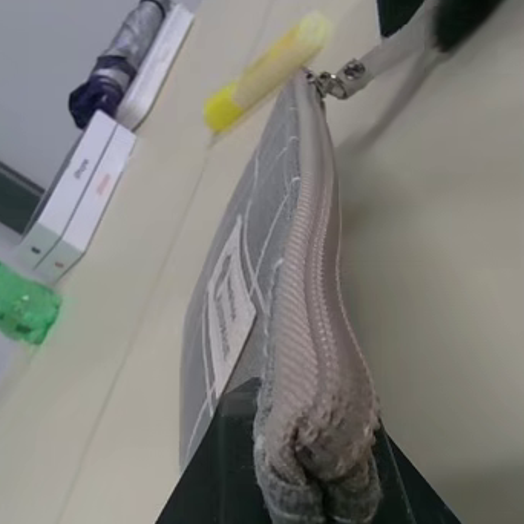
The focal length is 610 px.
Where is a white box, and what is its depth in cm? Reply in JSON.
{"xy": [55, 209], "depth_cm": 58.4}
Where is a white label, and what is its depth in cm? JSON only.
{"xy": [230, 305], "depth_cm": 14.6}
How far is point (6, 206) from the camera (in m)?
0.95
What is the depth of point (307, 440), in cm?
5.9
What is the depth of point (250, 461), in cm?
7.0
